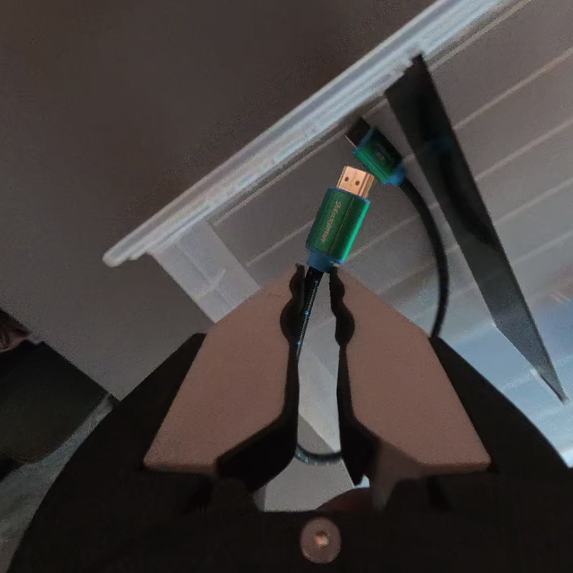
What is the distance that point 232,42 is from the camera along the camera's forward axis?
0.195 meters

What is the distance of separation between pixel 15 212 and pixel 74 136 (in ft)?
0.218

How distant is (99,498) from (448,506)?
0.193ft

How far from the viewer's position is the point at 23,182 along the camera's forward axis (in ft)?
0.764

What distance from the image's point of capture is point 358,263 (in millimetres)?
239

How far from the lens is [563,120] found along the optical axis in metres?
0.195

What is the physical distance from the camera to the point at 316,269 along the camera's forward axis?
14.0 cm

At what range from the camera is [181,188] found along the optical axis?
0.228 meters

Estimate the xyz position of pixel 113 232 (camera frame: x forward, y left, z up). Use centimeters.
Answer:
(24.3, 11.1, 3.5)

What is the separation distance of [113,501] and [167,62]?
21.4 cm

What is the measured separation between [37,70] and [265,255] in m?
0.157

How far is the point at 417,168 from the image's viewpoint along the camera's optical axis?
0.211 meters

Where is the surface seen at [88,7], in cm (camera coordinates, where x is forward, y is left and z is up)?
(19.5, 9.8, 14.1)

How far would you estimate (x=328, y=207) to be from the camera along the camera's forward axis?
134 millimetres

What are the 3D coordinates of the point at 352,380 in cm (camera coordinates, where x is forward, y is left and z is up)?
(7.9, -1.6, -2.2)

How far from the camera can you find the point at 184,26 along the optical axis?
19.4 cm
